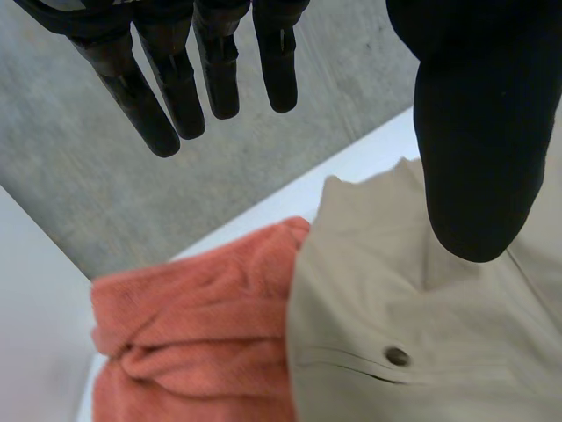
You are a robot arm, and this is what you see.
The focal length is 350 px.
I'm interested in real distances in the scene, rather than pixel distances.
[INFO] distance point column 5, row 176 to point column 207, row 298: 18 in.
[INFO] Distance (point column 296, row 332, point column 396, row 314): 3 in.
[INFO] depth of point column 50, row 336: 18 in.
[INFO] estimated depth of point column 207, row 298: 12 in.
